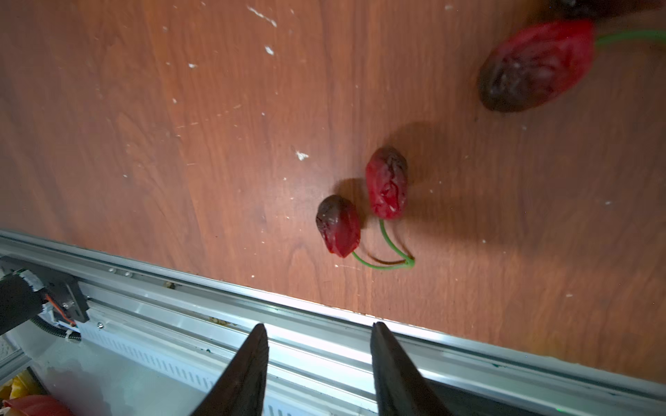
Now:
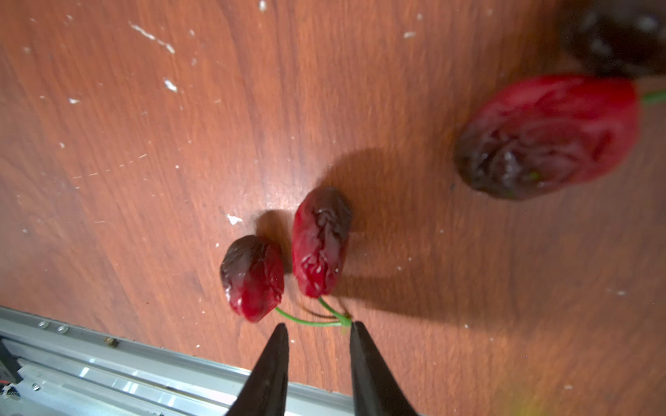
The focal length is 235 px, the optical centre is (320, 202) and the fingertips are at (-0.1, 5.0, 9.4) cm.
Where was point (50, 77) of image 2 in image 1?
[177, 48]
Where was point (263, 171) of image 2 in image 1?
[330, 114]
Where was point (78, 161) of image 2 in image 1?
[184, 113]
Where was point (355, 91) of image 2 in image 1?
[407, 49]
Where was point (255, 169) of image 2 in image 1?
[324, 113]
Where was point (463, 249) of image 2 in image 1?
[483, 171]
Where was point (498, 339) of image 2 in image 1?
[510, 251]
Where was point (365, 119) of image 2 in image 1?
[413, 69]
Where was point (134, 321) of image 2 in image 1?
[200, 255]
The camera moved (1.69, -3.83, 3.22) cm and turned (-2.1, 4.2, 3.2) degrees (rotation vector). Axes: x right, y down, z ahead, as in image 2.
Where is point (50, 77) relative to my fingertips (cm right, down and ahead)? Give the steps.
In image 1: (177, 48)
Lens distortion: small
Corrected for the turn = (177, 48) rotated by (2.1, -4.2, -3.2) degrees = (139, 36)
Disparity in x = 139 - 50 = 89 px
Pixels from centre = 139 - 320 = -181 px
Depth = (focal length × move right - pixels from centre × move ahead) / disparity = (235 × 1.69 - (-181) × 3.22) / 89 = (397.15 - (-582.82)) / 89 = 979.97 / 89 = 11.0 cm
Right of the camera ≈ -12.7 cm
Down from the camera ≈ -5.5 cm
Offset = (right, down, depth) - fingertips = (-12.7, -5.5, 11.0) - (-0.1, 5.0, 9.4) = (-12.6, -10.5, 1.6) cm
Between the fingers? no
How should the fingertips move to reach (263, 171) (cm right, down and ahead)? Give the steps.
In image 1: (330, 114)
Lens distortion: small, but non-square pixels can throw off triangulation
Depth by eye ≈ 9.5 cm
Right of the camera = (x - centre x) × depth / focal length = (263 - 320) × 9.5 / 235 = -2.3 cm
Down from the camera = (y - centre y) × depth / focal length = (171 - 202) × 9.5 / 235 = -1.3 cm
Offset = (right, down, depth) - fingertips = (-2.3, -1.3, 9.5) - (-0.1, 5.0, 9.4) = (-2.2, -6.3, 0.1) cm
Between the fingers? no
